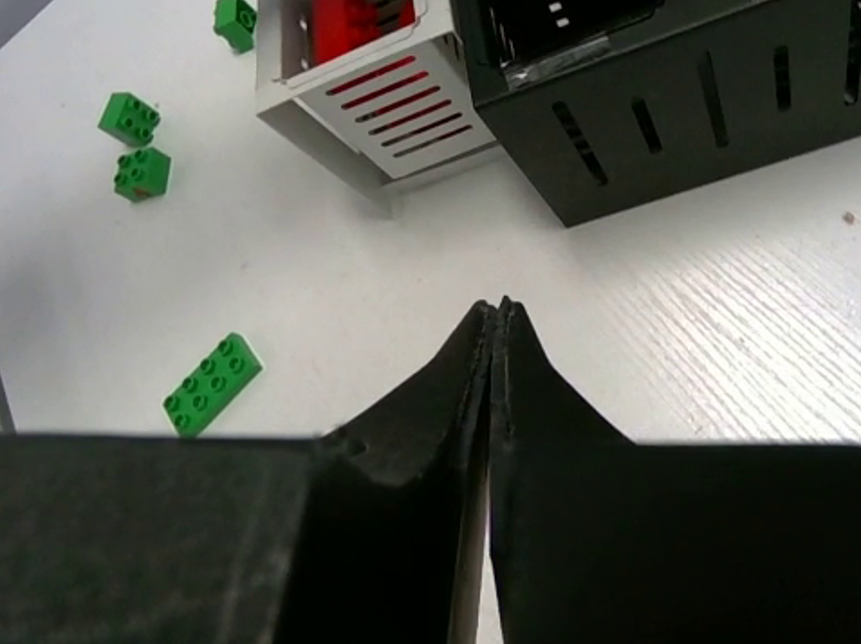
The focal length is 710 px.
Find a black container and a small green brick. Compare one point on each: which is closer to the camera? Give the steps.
Black container: at (666, 38), depth ≈ 27.4 cm
Small green brick: at (230, 368), depth ≈ 43.6 cm
Compare the depths: 27.4 < 43.6
Answer: black container
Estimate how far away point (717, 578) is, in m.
0.03
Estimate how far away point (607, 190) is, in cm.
37.2
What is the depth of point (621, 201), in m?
0.39
